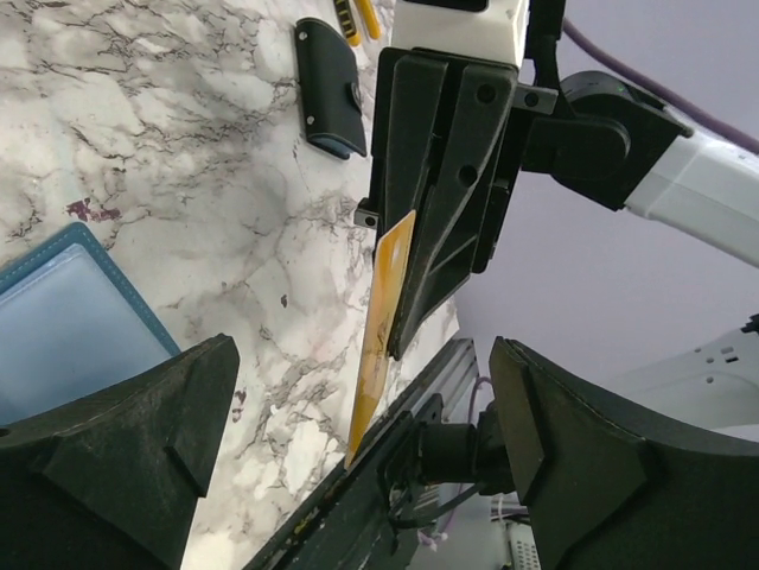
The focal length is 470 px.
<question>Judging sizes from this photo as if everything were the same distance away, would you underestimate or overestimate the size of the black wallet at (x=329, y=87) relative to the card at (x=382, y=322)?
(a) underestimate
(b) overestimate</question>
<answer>(a)</answer>
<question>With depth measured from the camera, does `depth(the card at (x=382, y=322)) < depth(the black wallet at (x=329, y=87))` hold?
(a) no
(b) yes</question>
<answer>(b)</answer>
